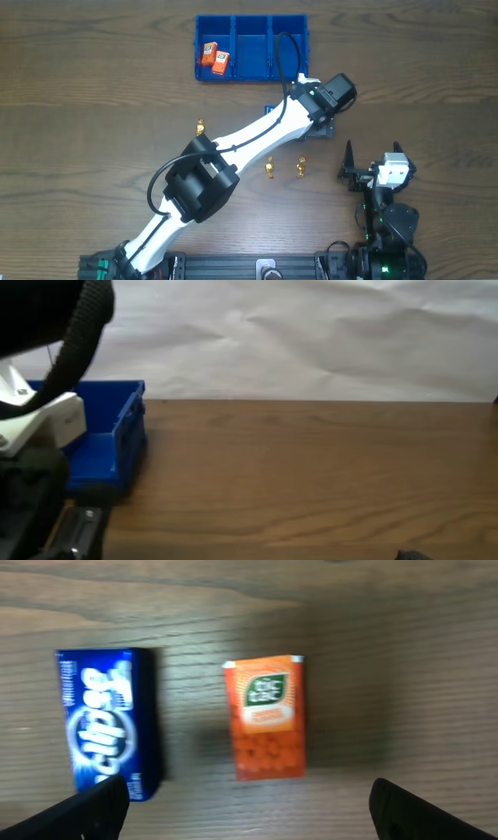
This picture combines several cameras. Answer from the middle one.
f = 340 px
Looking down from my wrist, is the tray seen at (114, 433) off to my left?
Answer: yes
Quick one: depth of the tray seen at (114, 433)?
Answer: It's 13.4 in away.
